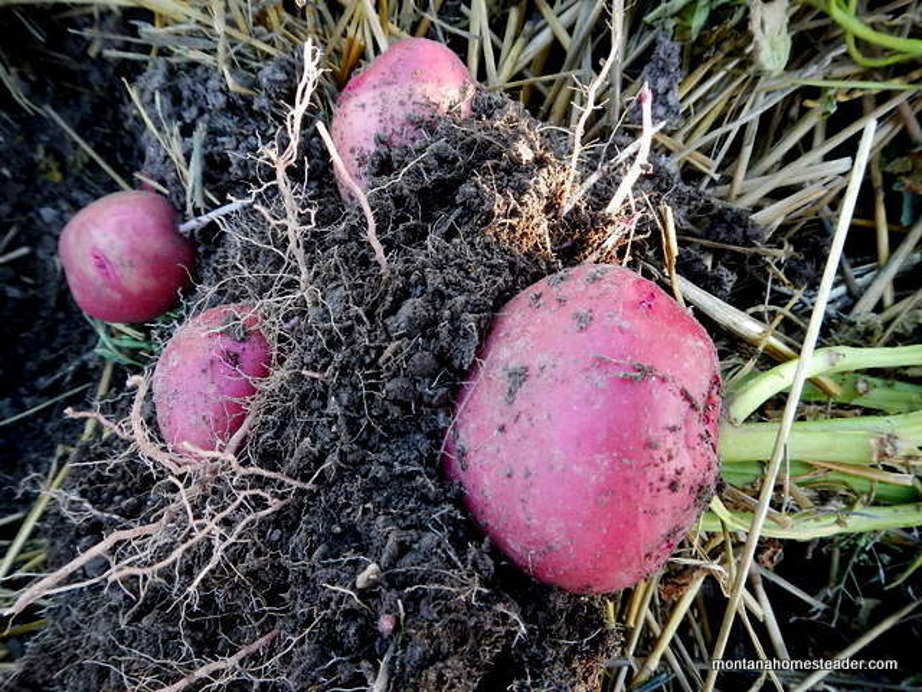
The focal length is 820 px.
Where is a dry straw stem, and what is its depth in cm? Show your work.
Pixel: (746, 327)
Edge pixels: (677, 281), (840, 392)
Span in the image = √((840 - 677)² + (392 - 281)²) = 197 px
Physical span ≈ 6.6 cm
Distance from the camera = focal length · physical span / span in the image = 820 · 6.6 / 197 = 27.5 cm
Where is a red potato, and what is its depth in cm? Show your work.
Pixel: (588, 428)
Edge pixels: (568, 587), (611, 267)
Span in the image = √((611 - 568)² + (587 - 267)²) = 323 px
Physical span ≈ 8.8 cm
Distance from the camera = focal length · physical span / span in the image = 820 · 8.8 / 323 = 22.3 cm
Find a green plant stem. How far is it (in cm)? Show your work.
Pixel: (821, 480)
Edge pixels: (721, 467), (918, 493)
Span in the image = √((918 - 721)² + (493 - 467)²) = 199 px
Physical span ≈ 6.5 cm
Distance from the camera = focal length · physical span / span in the image = 820 · 6.5 / 199 = 26.8 cm
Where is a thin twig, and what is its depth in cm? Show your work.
Pixel: (356, 193)
Edge pixels: (319, 121), (386, 270)
Span in the image = √((386 - 319)² + (270 - 121)²) = 163 px
Physical span ≈ 4.9 cm
Distance from the camera = focal length · physical span / span in the image = 820 · 4.9 / 163 = 24.7 cm
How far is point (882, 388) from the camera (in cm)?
28.7
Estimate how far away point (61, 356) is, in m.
0.355
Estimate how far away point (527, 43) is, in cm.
33.1
